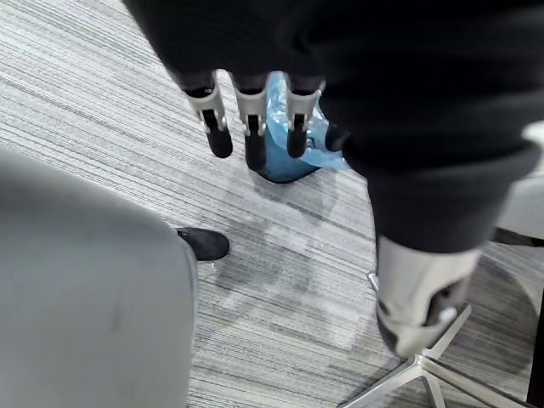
Please tell me the depth of the surface at [38, 157] as seen from the camera.
[1] 0.26 m
[2] 0.48 m
2

How much distance separates the camera from the surface at [445, 118]?
[1] 0.09 m
[2] 0.20 m
[3] 0.04 m
[4] 0.02 m
3

Compute the depth of the surface at [358, 185] in camera coordinates.
[1] 0.67 m
[2] 0.32 m
[3] 0.98 m
[4] 0.46 m
1

